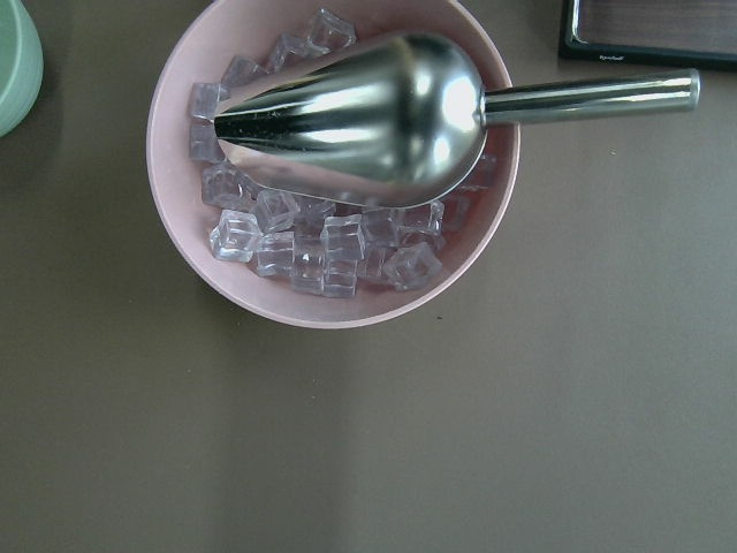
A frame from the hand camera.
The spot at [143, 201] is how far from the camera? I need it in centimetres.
38.6
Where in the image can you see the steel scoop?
[344, 116]
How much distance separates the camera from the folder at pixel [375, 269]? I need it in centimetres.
Not in view
